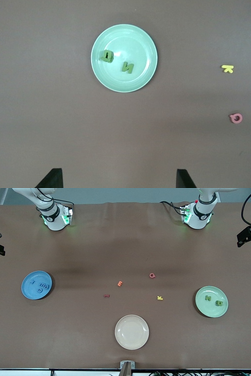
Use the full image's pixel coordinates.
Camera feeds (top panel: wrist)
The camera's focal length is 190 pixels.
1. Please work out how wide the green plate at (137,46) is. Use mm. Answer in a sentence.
The green plate at (137,46) measures 200 millimetres across.
